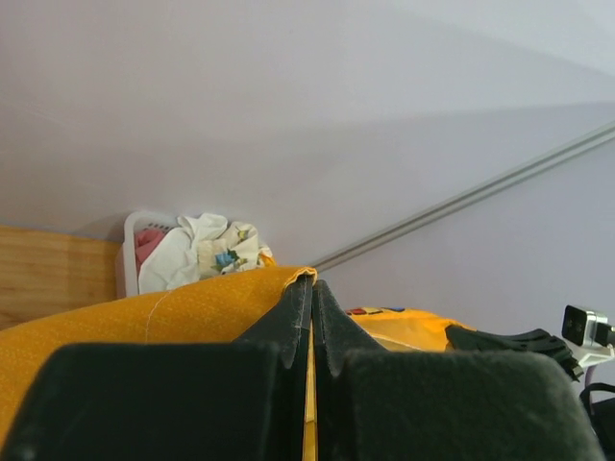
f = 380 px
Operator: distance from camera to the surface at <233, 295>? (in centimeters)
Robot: 16.6
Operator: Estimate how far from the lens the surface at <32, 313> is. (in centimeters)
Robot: 50.7
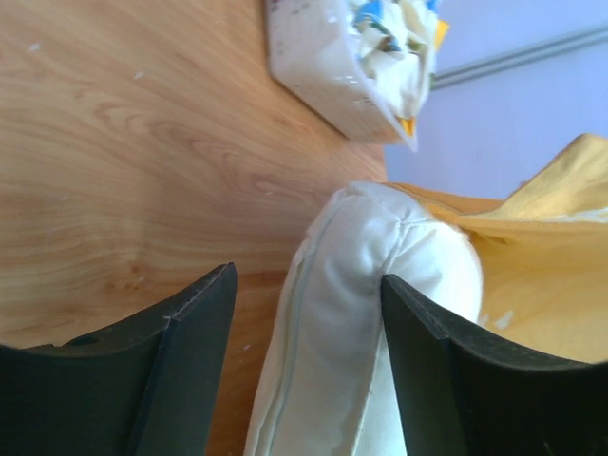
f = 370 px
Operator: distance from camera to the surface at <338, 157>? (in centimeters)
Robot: 57.9
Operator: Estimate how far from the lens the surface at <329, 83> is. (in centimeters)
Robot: 39.7
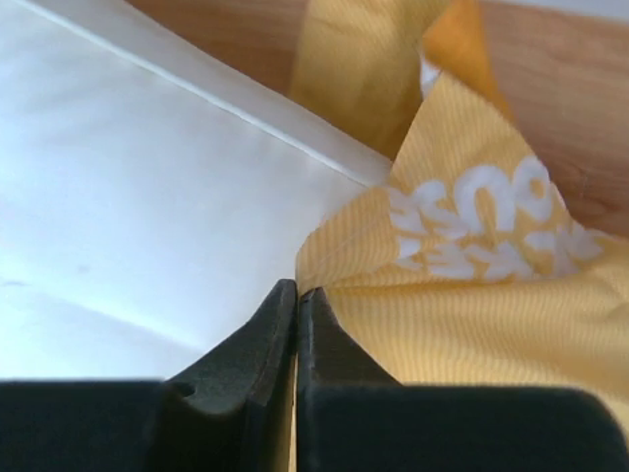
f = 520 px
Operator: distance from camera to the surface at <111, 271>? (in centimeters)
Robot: 18.4
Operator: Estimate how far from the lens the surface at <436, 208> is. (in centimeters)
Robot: 20.7
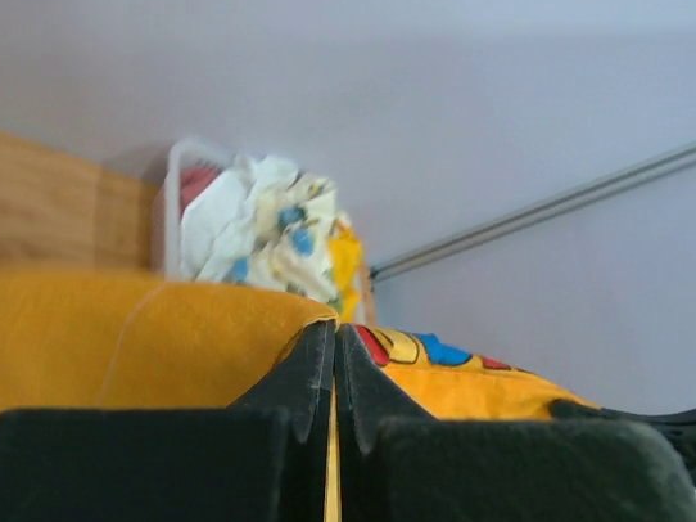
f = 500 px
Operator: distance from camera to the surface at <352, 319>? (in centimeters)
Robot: 75.8
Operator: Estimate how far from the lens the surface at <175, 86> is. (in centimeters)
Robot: 52.4
